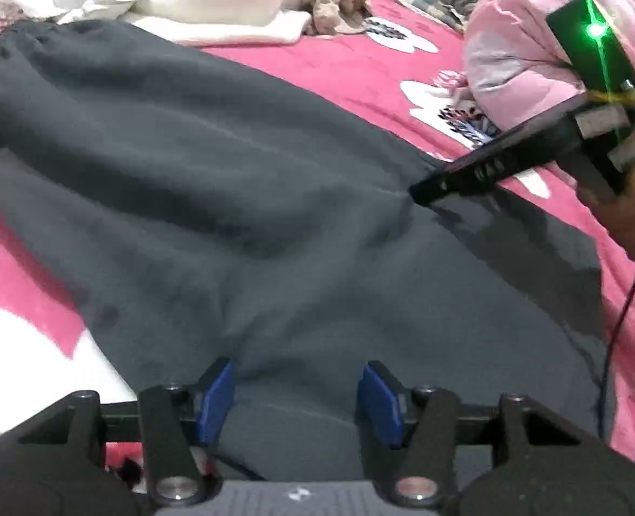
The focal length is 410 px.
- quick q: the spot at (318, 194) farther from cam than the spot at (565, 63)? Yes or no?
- No.
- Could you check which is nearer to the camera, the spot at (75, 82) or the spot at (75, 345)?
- The spot at (75, 345).
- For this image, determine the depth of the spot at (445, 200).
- 0.275 metres.
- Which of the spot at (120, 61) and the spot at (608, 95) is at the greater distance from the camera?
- The spot at (120, 61).
